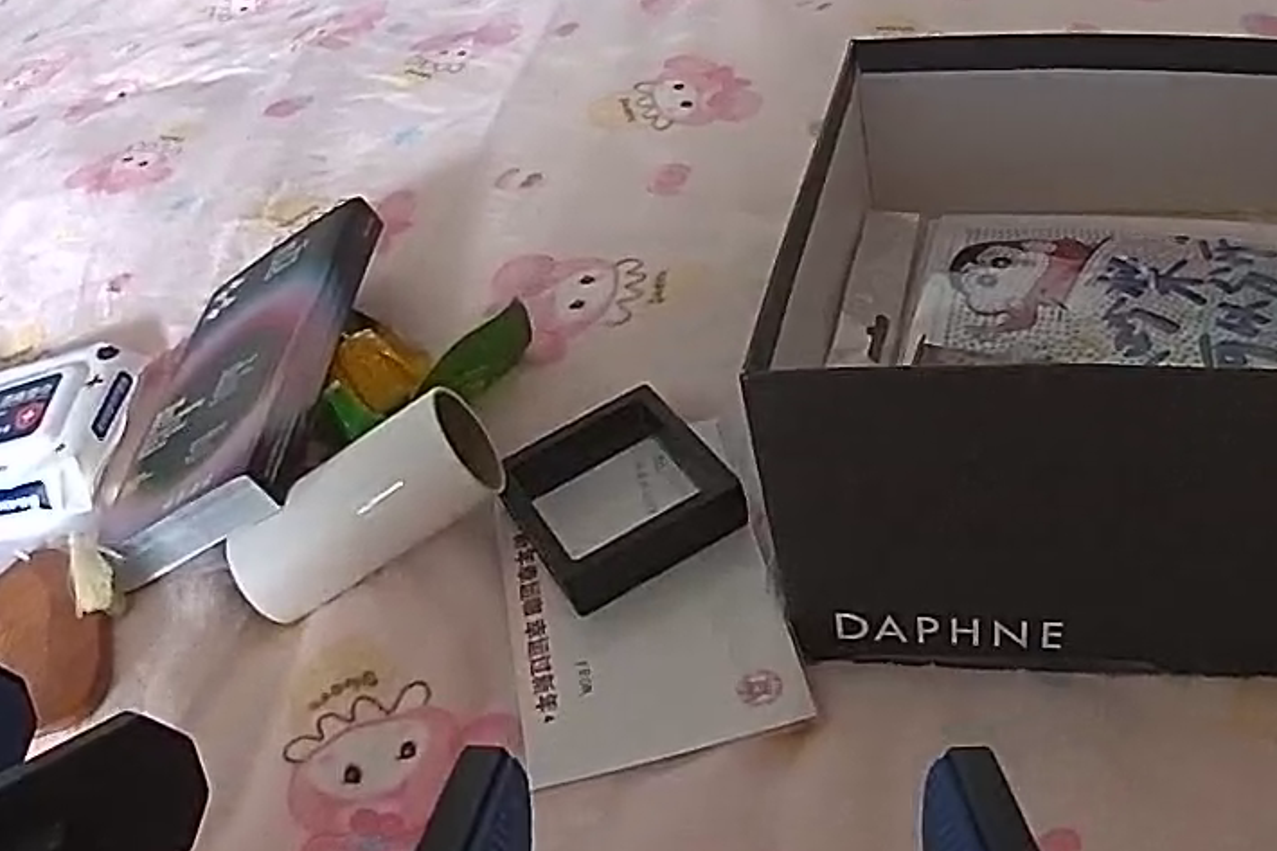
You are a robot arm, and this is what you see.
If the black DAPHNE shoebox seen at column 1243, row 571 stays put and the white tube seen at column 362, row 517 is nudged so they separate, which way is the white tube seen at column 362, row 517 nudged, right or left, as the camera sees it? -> left
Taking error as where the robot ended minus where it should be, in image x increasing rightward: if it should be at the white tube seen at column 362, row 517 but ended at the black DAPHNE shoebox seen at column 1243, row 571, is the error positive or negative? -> positive
